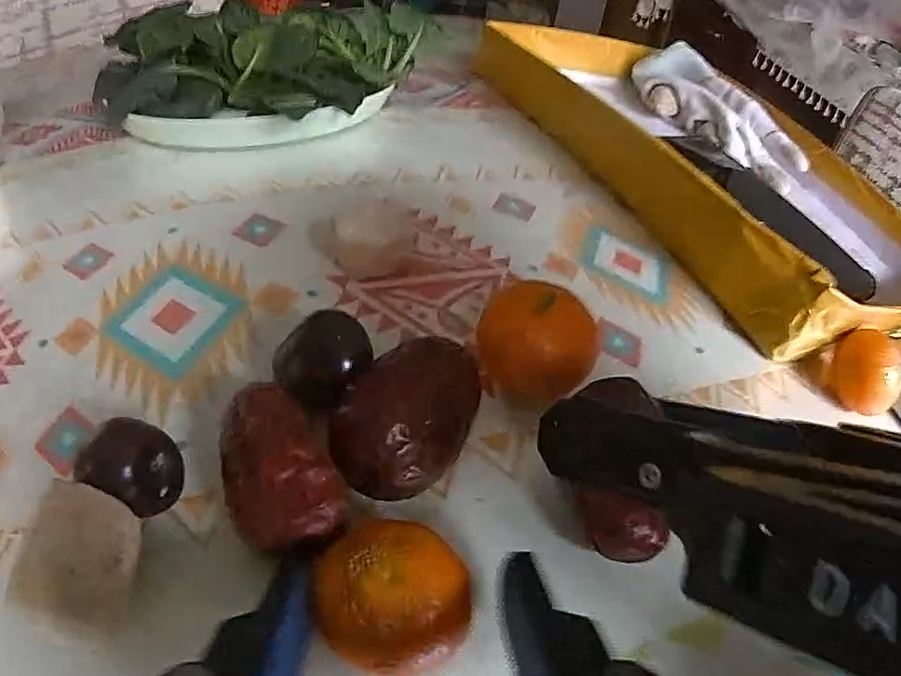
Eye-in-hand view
- the orange at [392, 591] width estimate: 31 mm
- the orange at [392, 591] camera depth: 103 mm
